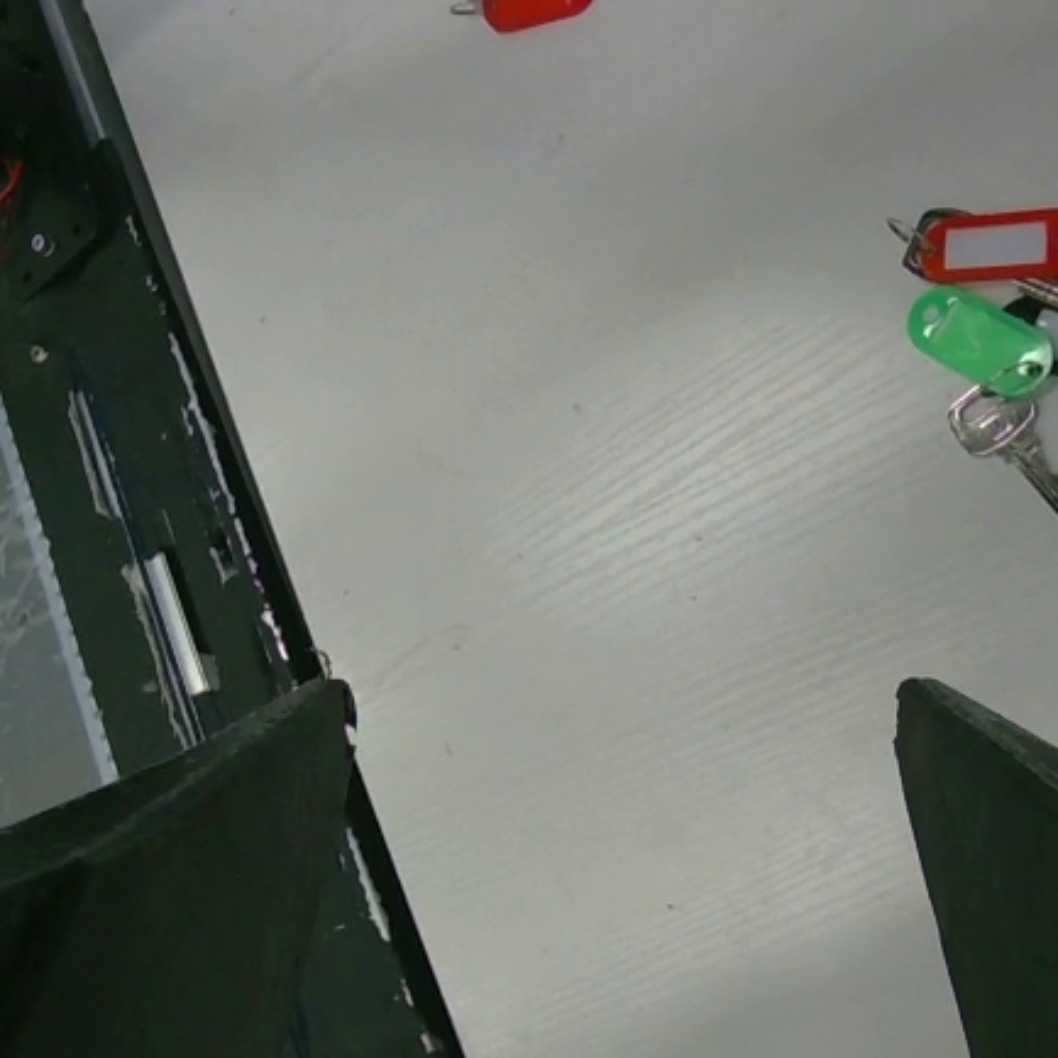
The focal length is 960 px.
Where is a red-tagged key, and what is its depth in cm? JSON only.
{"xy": [1039, 243], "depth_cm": 29.1}
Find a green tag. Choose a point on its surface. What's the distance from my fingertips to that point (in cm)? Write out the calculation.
Where the fingertips would meet: pixel (623, 697), depth ≈ 14.9 cm
Green tag: pixel (963, 331), depth ≈ 29.7 cm
Ahead = object depth − fingertip depth = 29.7 − 14.9 = 14.8 cm
Right of the fingertips ≈ 10.5 cm
Down from the fingertips ≈ -9.8 cm
Distance = √(ahead² + right² + down²) = √(14.8² + 10.5² + (-9.8)²) = 20.6 cm
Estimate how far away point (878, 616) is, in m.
0.309
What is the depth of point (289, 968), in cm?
12.2
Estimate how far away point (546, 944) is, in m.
0.353
